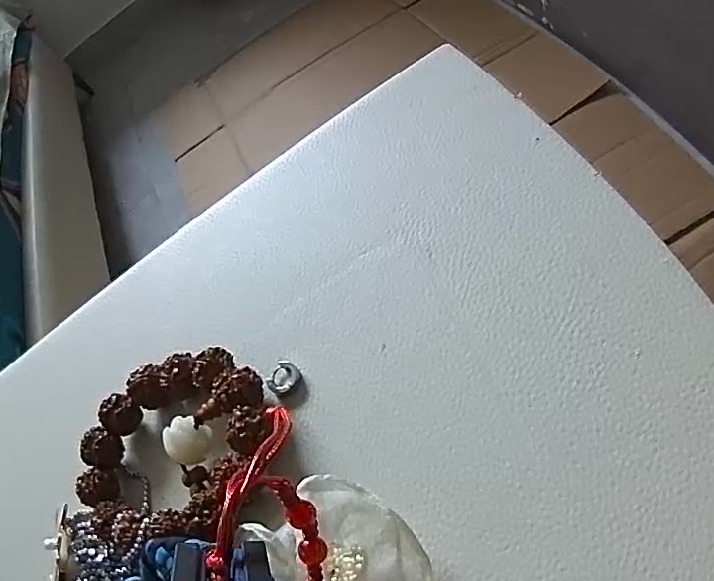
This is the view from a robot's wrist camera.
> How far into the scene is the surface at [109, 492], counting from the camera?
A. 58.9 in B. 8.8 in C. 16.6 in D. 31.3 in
B. 8.8 in
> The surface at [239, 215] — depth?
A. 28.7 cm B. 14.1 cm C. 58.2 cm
A. 28.7 cm
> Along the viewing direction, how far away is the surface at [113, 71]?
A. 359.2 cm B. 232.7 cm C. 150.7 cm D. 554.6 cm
C. 150.7 cm
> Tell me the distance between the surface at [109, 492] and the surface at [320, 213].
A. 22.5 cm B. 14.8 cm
B. 14.8 cm
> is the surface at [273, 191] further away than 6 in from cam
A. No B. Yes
B. Yes
